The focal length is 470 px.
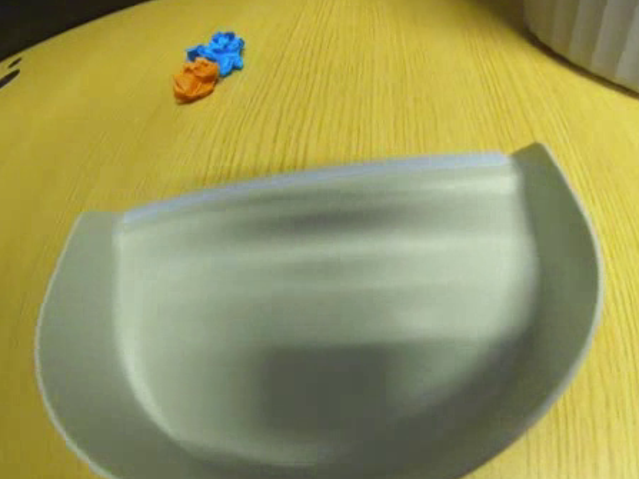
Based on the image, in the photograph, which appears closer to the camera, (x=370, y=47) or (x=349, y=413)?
(x=349, y=413)

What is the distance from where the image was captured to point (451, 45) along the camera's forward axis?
281 mm

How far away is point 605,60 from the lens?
22.3cm

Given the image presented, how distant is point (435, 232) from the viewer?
17.5cm

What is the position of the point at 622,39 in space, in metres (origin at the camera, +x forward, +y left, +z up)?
(0.201, -0.165, 0.149)

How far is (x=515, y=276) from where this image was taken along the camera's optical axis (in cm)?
16.0

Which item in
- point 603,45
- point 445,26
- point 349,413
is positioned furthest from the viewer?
point 445,26

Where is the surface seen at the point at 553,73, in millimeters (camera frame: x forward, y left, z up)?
(250, -141, 131)

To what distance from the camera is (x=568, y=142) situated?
208 millimetres

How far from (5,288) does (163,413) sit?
0.15 metres

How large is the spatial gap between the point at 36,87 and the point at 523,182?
1.546 feet

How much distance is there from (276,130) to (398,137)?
0.214ft

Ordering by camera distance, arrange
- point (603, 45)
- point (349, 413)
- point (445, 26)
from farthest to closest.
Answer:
point (445, 26) → point (603, 45) → point (349, 413)

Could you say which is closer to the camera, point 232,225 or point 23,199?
point 232,225

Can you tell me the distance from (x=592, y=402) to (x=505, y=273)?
0.06 meters

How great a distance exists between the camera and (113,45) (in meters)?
0.40

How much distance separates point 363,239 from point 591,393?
0.355 feet

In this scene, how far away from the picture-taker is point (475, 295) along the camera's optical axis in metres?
0.16

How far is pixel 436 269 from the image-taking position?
16.7 centimetres

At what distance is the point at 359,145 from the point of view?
8.85 inches

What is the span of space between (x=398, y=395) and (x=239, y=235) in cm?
9.8

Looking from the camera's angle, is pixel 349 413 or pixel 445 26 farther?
pixel 445 26

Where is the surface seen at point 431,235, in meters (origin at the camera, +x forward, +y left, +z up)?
(0.175, -0.043, 0.003)
